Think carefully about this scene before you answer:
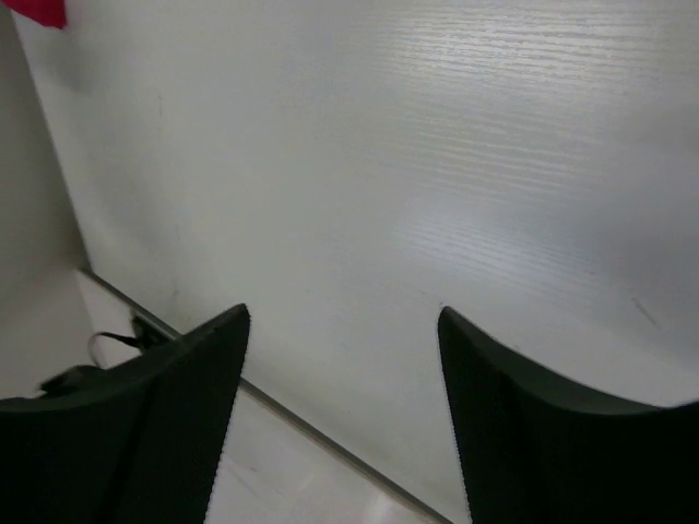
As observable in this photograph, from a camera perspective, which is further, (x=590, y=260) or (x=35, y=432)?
(x=590, y=260)

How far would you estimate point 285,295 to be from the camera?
0.39 meters

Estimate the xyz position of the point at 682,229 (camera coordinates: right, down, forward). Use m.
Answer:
(0.139, -0.012, 0.182)

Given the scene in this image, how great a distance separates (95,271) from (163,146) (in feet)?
1.32

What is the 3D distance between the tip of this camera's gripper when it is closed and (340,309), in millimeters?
197

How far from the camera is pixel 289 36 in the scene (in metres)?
0.28

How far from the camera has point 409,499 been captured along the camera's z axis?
1.243 ft

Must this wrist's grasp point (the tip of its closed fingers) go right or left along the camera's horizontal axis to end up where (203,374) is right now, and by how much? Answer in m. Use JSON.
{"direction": "left", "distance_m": 0.032}

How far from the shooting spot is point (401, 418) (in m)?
0.35

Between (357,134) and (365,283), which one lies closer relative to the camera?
(357,134)

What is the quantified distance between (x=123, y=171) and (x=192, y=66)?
0.710ft

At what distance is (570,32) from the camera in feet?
0.59

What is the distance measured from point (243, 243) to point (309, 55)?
18.8 cm

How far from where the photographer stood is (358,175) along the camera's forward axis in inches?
11.09

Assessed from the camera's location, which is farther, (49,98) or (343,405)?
(49,98)

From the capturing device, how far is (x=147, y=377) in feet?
0.28

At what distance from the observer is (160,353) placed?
0.326 feet

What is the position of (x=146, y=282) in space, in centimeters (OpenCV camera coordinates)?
(-29.1, 3.2, 58.4)

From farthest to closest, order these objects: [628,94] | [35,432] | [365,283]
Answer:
[365,283], [628,94], [35,432]

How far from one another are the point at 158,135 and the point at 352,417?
13.01 inches

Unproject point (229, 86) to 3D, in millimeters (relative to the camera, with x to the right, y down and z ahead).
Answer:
(-100, -133, 330)

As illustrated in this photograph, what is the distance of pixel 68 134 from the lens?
56.8 cm

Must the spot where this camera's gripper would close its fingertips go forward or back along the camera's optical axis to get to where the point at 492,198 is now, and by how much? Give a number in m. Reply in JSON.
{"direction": "forward", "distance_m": 0.081}

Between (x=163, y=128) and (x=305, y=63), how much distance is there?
0.21m

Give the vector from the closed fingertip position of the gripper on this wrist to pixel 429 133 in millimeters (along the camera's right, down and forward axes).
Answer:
(45, -89, 90)

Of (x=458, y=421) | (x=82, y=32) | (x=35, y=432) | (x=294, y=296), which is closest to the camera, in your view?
(x=35, y=432)

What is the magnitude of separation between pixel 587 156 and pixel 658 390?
4.84 inches
